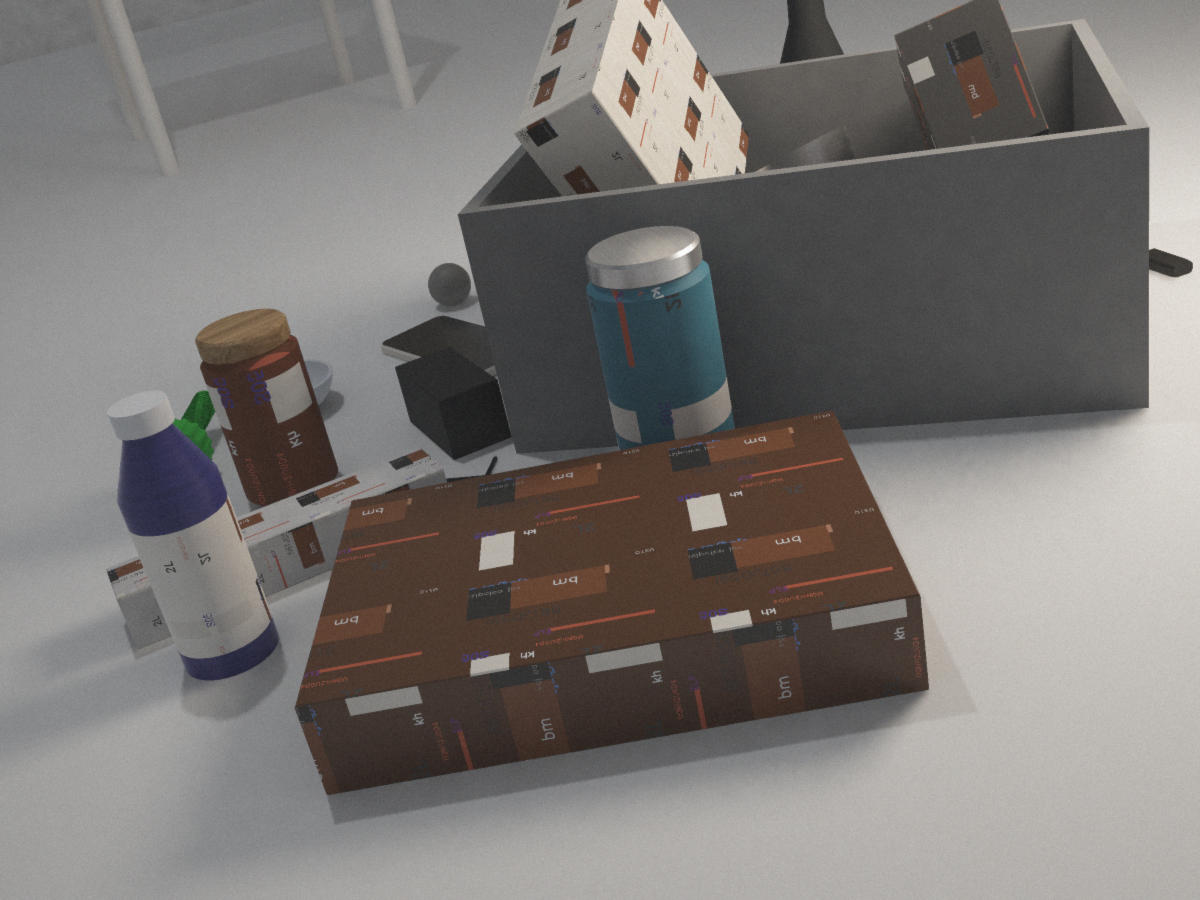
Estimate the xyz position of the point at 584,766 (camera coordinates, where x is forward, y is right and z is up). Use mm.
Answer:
(587, -7, -143)

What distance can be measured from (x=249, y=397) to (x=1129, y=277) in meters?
0.538

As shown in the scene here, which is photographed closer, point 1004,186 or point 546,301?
point 1004,186

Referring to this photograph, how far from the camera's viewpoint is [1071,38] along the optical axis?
956mm

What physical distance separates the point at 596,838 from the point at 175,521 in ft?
0.903

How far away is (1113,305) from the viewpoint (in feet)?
2.465

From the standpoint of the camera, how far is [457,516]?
0.707m

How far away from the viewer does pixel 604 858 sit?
1.752ft

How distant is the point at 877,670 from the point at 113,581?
439mm

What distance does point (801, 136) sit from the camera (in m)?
1.031

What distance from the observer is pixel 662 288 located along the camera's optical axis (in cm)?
71.7

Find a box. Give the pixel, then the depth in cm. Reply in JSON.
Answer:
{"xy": [968, 78], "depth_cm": 81.5}

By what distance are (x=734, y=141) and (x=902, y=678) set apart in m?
0.518

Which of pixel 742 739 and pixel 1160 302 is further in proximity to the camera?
pixel 1160 302

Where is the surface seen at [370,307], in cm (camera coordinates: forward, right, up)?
(121.5, -21.5, 13.3)

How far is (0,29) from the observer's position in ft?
12.398

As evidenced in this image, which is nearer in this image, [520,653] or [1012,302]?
[520,653]

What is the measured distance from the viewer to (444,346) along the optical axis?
106.6cm
